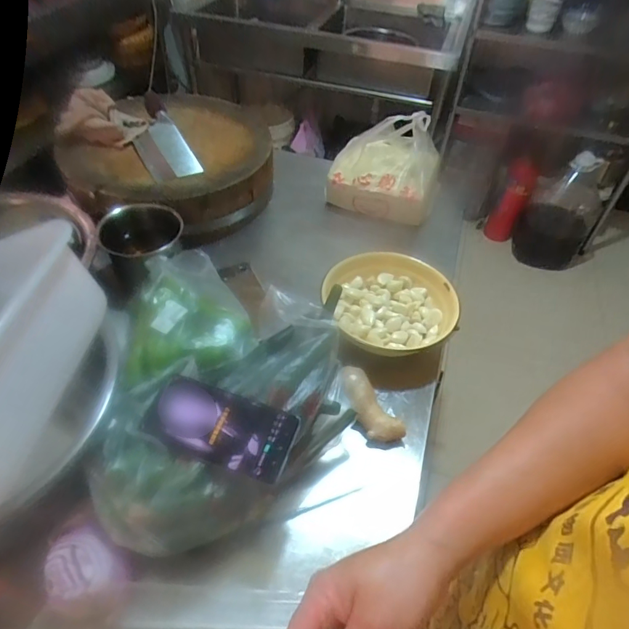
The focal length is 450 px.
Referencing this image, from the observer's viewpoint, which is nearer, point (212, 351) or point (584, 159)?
point (212, 351)

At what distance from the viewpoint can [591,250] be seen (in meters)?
2.003

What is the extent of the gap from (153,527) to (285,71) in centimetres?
203.8

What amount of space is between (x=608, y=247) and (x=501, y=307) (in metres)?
0.756

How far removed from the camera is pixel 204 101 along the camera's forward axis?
0.991 meters

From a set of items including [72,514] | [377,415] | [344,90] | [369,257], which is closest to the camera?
[72,514]

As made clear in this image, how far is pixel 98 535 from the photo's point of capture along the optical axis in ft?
1.483

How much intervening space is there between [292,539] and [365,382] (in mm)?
216

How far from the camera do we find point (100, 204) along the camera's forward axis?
76.9cm

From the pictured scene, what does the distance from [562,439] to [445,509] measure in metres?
0.096

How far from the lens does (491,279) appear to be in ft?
6.181

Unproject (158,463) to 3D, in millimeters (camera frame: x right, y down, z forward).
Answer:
(-154, 147, 445)

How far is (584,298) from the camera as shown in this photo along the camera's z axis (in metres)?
1.841

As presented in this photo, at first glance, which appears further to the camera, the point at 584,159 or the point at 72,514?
the point at 584,159

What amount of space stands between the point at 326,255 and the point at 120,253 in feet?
1.482

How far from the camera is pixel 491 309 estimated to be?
176.1 cm

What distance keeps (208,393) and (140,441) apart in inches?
3.28

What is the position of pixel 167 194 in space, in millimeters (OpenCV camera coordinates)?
(-256, -208, 784)

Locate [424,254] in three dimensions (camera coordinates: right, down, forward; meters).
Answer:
(0.242, -0.131, 0.989)

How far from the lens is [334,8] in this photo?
2.235m

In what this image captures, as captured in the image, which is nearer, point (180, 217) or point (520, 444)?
point (520, 444)

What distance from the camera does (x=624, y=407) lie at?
1.023 feet

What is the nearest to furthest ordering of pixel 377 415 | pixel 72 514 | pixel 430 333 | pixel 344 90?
pixel 72 514 → pixel 377 415 → pixel 430 333 → pixel 344 90
